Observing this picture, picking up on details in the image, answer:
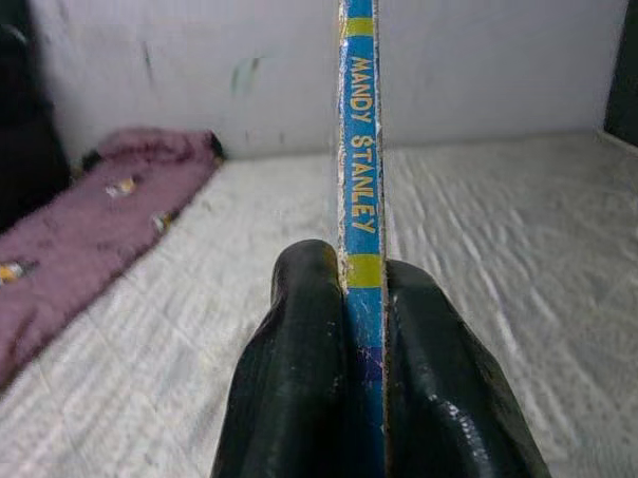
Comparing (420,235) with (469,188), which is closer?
(420,235)

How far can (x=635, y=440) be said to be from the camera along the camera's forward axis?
0.443m

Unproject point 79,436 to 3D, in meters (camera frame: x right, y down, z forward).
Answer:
(-0.297, 0.246, 0.535)

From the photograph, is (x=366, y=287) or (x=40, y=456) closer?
(x=366, y=287)

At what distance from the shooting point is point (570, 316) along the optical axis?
622 mm

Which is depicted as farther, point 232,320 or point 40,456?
point 232,320

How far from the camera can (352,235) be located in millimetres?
82

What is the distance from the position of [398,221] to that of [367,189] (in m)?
0.864

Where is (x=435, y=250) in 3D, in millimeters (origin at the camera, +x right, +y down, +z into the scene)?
(221, 23, 816)

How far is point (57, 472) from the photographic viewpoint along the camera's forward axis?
1.623ft

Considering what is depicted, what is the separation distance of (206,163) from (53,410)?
2.978ft

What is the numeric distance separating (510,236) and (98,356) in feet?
2.486

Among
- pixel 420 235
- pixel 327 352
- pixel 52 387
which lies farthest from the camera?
pixel 420 235

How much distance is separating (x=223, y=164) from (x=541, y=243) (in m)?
1.010

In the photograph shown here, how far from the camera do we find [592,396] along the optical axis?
49.6 centimetres

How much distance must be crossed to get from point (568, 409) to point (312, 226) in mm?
606

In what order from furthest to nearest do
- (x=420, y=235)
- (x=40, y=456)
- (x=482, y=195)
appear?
(x=482, y=195) → (x=420, y=235) → (x=40, y=456)

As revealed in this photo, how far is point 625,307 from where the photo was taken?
62.8 cm

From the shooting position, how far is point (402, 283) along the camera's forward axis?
0.081m

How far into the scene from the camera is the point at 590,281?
2.261 feet

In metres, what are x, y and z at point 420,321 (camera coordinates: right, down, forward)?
(0.016, 0.013, 0.069)

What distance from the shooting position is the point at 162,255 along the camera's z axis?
0.927 metres

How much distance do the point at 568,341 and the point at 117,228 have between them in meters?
0.937
